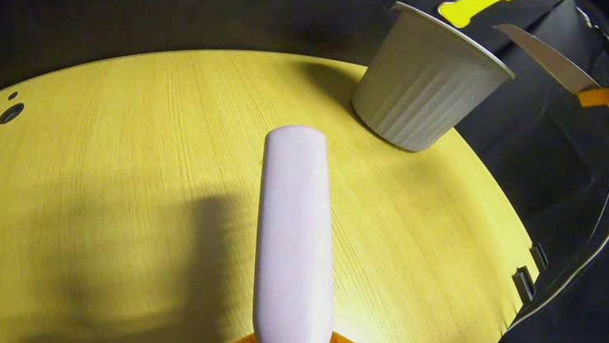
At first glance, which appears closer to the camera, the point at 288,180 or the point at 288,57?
the point at 288,180

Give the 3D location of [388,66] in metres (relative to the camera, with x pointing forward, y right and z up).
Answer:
(0.330, 0.116, 0.170)

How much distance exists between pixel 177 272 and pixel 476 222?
1.428ft

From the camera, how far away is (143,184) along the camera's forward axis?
19.3 cm

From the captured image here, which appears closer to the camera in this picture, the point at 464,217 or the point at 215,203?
the point at 215,203

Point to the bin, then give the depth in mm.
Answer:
[424, 89], 311 mm

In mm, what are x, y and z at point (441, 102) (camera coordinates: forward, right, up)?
(314, 185, 113)

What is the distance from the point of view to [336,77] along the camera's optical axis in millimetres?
459

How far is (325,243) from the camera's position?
11.7 centimetres

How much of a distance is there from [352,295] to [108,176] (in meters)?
0.248

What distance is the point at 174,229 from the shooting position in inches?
7.12

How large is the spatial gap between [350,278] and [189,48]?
0.427 metres

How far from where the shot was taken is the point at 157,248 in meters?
0.165

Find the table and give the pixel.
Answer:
(110, 184)

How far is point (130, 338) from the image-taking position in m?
0.113

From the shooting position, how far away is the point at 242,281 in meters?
0.176

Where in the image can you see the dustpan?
[556, 64]

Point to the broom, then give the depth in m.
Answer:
[294,242], 0.112 m

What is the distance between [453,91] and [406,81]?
0.216 feet

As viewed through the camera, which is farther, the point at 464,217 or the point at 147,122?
the point at 464,217

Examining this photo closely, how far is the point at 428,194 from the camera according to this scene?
345mm
